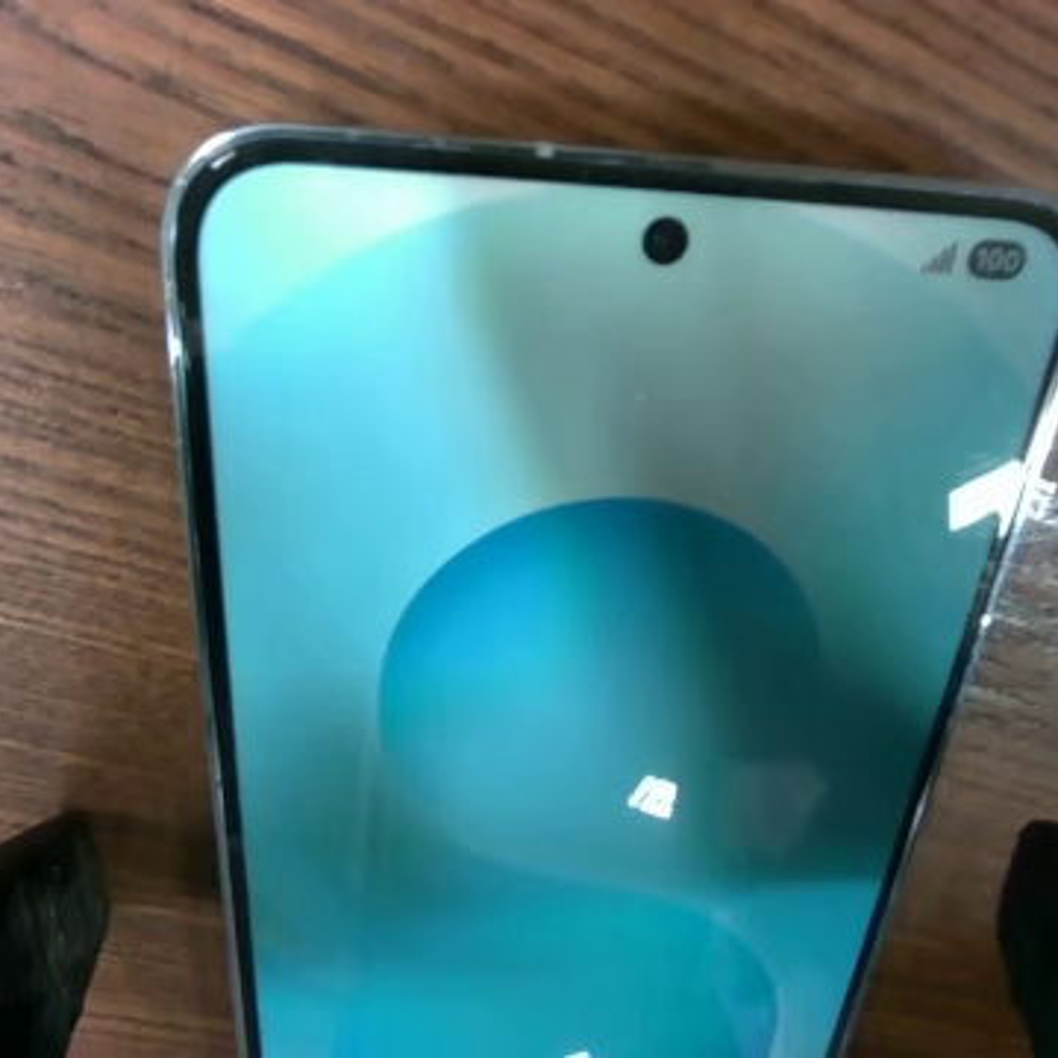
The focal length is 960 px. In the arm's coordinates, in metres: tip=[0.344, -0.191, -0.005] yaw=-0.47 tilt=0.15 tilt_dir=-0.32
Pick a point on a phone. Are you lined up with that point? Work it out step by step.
Phone: pixel (618, 401)
Where the gripper would land: (555, 868)
Gap right in the image ≈ 0.005 m
Gap up in the image ≈ 0.048 m
Image right, in the arm's axes = (cos(yaw), sin(yaw)) = (cos(-0.47), sin(-0.47)) = (0.892, -0.453)
Image up, in the arm's axes = (-sin(yaw), cos(yaw)) = (0.453, 0.892)
Move = gap right * image right + gap up * image up = 0.005 * (0.892, -0.453) + 0.048 * (0.453, 0.892) = (0.026, 0.041) m
Goal = tip + move = (0.344, -0.191) + (0.026, 0.041) = (0.370, -0.150) m
Distance to move = sqrt(0.026^2 + 0.041^2) = 0.049 m
Lined up (within 0.02 m)? 0.049 >= 0.02, so no
